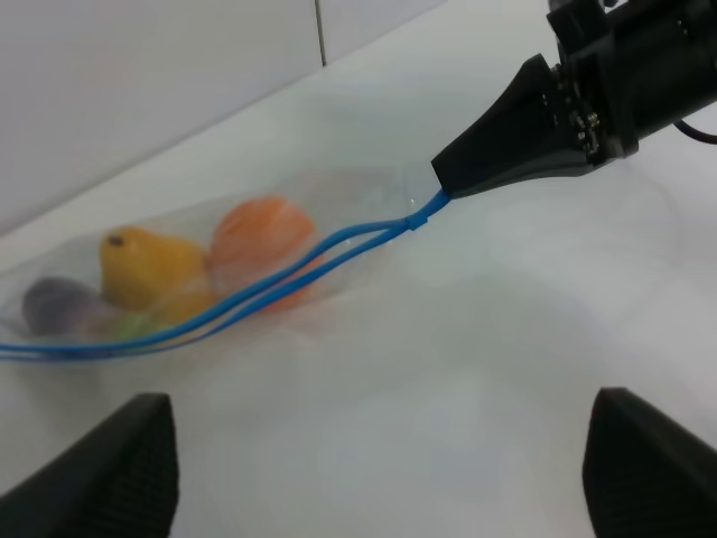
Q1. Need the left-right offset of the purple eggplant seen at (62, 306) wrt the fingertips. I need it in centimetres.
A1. left: 21.9

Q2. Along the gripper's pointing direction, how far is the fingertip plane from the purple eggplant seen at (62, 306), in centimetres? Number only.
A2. 34.4

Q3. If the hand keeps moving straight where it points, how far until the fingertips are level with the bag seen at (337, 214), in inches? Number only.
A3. 17.0

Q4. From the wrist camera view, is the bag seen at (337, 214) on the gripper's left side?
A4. yes

